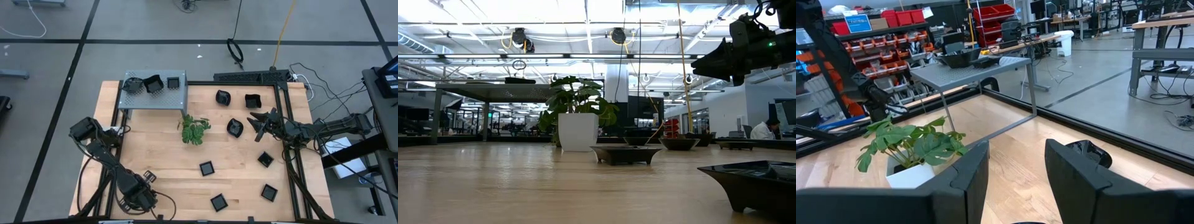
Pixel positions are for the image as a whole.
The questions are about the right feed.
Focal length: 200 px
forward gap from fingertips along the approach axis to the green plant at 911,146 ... 0.177m.
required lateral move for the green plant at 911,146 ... Left.
